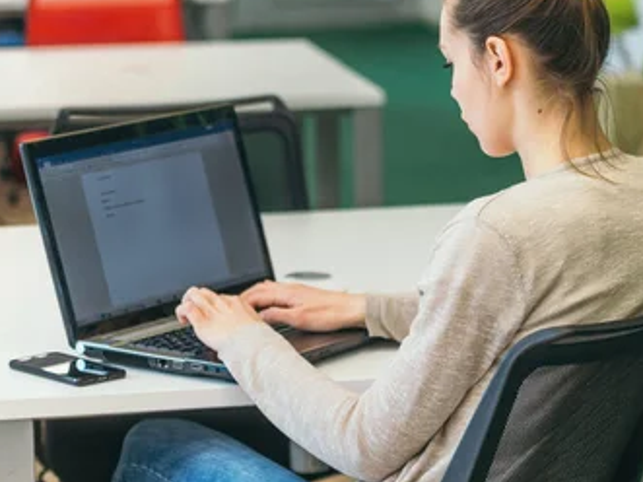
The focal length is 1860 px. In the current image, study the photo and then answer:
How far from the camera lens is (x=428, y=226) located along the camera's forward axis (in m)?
3.15

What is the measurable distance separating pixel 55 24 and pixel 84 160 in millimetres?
3055

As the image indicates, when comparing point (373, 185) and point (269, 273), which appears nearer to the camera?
point (269, 273)

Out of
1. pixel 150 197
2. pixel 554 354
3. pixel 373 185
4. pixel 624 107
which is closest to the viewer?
pixel 554 354

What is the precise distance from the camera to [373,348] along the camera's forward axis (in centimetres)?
242

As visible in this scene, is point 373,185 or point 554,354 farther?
point 373,185

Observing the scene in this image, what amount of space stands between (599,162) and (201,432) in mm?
652

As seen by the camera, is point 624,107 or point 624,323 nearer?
point 624,323

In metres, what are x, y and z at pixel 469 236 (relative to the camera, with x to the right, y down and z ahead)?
(0.15, 0.00, 1.87)

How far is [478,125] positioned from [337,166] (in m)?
2.71

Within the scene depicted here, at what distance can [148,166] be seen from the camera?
97.4 inches

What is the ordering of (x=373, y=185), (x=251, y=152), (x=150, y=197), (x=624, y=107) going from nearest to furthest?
(x=150, y=197)
(x=251, y=152)
(x=373, y=185)
(x=624, y=107)

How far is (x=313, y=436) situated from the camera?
6.64ft

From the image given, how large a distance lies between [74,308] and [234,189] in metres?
0.33

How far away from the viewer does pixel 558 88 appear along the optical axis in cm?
199

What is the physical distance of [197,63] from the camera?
16.1ft

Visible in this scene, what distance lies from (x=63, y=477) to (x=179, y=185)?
26.9 inches

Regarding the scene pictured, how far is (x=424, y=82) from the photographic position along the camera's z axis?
9.02 m

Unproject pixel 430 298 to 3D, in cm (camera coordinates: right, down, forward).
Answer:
(11, 6, 189)

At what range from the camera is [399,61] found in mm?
9637

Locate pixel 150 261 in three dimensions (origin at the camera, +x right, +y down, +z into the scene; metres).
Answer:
(-0.23, 0.03, 2.46)

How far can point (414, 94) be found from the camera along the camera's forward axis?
872 cm

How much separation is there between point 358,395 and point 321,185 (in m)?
2.63
